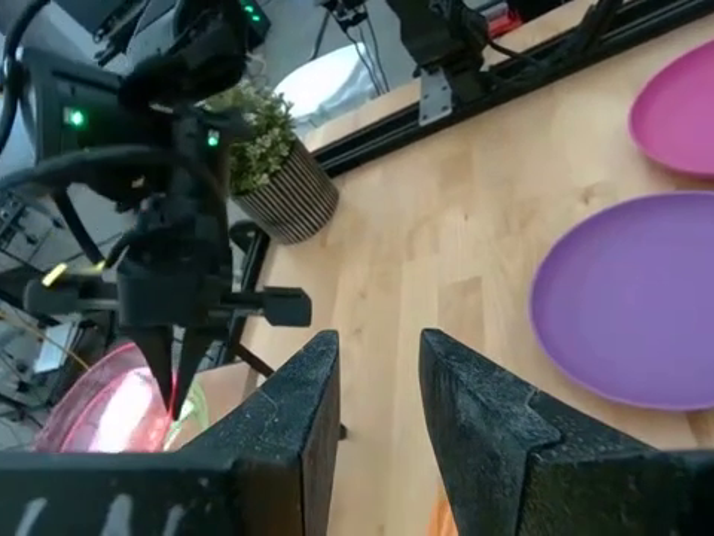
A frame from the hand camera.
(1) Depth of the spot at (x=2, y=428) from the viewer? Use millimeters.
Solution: ~2693 mm
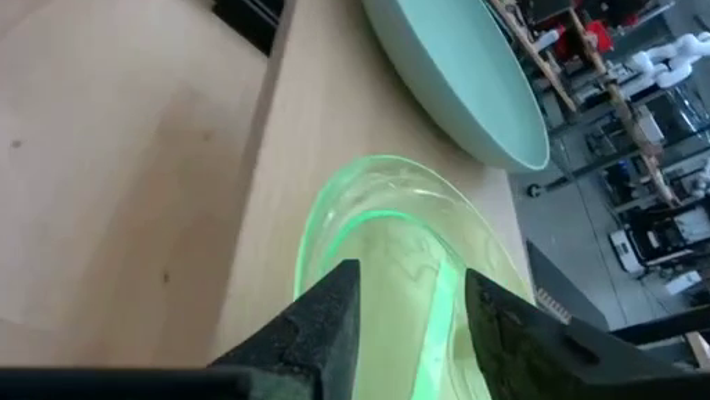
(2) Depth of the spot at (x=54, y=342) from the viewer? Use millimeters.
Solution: ~200 mm
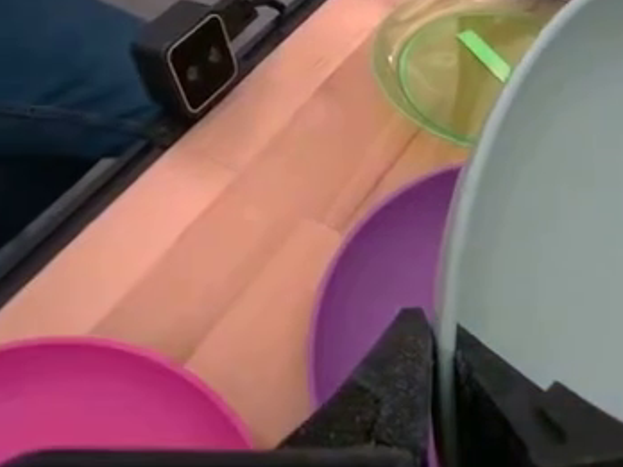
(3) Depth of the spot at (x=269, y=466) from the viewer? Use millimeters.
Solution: ~36 mm
